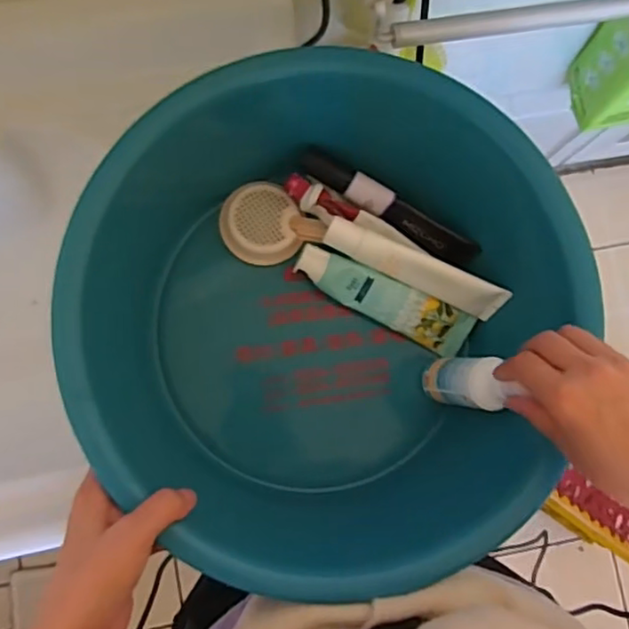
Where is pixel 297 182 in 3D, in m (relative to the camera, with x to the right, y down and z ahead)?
(-0.015, -0.111, 0.529)

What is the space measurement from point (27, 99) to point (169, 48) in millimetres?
147

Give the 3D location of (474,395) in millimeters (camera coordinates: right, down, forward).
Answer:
(122, 62, 477)

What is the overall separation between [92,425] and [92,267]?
0.103 m

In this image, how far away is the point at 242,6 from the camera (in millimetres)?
576

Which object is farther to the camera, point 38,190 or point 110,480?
point 38,190

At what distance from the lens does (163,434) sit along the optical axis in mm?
504

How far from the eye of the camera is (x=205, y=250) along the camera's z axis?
0.550 metres

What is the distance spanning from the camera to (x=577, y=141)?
1365mm

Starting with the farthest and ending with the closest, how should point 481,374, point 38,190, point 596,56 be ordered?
point 596,56 → point 38,190 → point 481,374

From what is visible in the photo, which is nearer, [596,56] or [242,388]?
[242,388]

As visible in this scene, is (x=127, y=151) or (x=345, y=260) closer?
(x=127, y=151)

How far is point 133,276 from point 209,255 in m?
0.086

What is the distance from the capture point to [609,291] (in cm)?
149.0

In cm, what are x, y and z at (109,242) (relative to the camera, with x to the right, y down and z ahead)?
(-14.0, -5.0, 43.0)

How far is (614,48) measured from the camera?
31.05 inches

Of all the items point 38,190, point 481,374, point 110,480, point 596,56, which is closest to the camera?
point 110,480

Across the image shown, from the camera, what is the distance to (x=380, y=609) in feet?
1.305

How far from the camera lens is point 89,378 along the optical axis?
1.332 feet

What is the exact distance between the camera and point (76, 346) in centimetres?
40.3

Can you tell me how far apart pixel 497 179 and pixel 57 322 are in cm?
33.5

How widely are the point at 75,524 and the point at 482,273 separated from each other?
0.373m

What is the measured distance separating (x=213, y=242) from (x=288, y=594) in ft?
0.961
